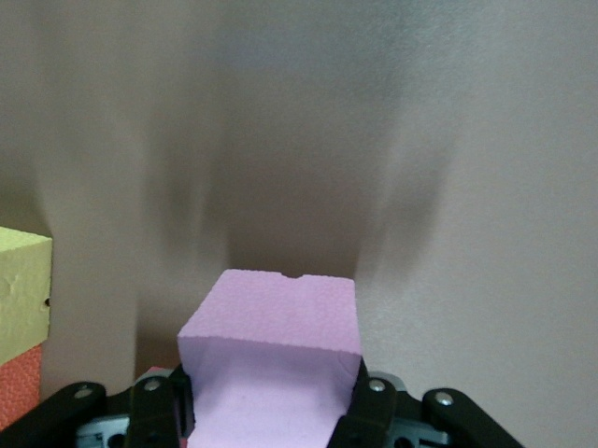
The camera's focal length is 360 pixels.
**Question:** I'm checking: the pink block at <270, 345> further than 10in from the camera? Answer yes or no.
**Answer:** no

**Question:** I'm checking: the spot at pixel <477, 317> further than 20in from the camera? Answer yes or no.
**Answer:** no

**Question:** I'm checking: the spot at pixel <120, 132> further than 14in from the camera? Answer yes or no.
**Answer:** no

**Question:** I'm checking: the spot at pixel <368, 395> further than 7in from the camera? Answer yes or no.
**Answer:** no

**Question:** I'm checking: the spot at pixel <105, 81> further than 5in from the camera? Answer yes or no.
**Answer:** yes

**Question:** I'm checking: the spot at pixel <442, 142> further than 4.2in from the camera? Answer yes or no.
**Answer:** yes

